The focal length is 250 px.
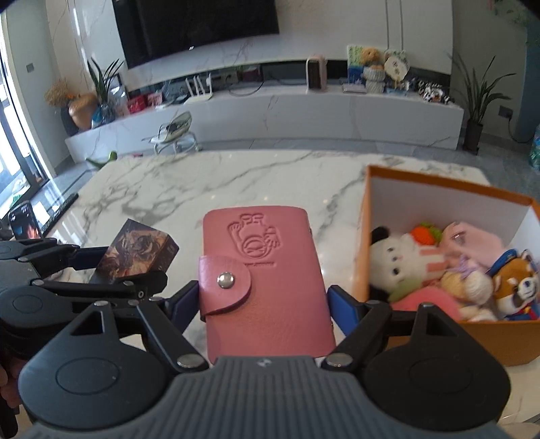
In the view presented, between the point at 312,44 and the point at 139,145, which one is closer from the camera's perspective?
the point at 312,44

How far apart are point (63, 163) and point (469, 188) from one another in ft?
10.450

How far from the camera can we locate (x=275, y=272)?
13.0 cm

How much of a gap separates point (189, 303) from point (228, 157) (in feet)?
1.776

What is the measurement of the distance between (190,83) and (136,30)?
2.175 ft

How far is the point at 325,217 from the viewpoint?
0.410 meters

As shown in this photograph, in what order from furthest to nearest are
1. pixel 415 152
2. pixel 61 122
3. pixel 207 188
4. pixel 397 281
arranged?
pixel 61 122 > pixel 415 152 > pixel 207 188 > pixel 397 281

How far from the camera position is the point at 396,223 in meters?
0.341

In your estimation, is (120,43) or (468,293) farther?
(120,43)

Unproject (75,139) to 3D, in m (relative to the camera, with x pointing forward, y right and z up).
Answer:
(1.887, -1.912, 0.882)

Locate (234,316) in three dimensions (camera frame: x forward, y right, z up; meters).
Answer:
(0.116, -0.015, -0.043)

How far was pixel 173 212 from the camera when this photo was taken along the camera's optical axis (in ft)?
1.559

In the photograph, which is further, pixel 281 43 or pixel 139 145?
pixel 139 145

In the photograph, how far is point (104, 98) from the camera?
65.28 inches

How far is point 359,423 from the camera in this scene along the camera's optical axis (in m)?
0.035

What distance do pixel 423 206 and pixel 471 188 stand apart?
7.9 cm

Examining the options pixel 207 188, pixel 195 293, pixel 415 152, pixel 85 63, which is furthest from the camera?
pixel 85 63

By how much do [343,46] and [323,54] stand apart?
5.82 inches

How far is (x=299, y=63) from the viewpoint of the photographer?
1.449m

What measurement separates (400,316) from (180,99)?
192.3 cm

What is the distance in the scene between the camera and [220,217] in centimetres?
15.3

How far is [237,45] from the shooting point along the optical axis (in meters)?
1.398

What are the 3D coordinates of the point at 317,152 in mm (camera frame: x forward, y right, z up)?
(575, 122, 177)
